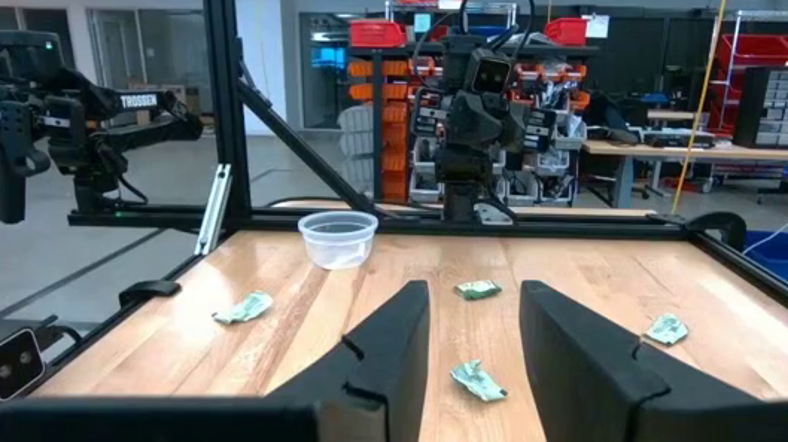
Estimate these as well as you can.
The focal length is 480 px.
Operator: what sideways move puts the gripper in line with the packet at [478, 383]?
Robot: Right 0.032 meters
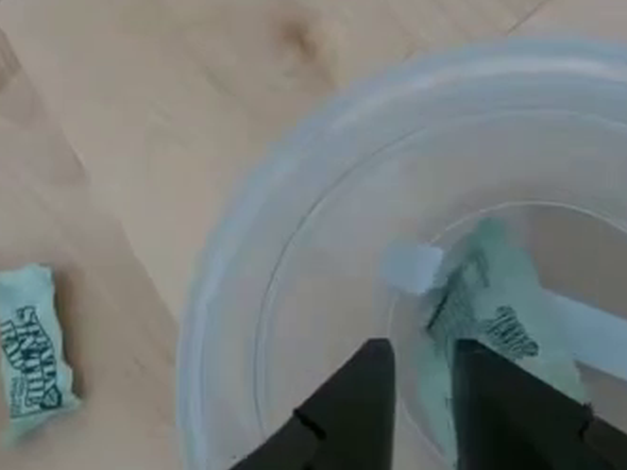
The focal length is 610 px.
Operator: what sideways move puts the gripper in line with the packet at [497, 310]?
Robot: Right 0.016 meters
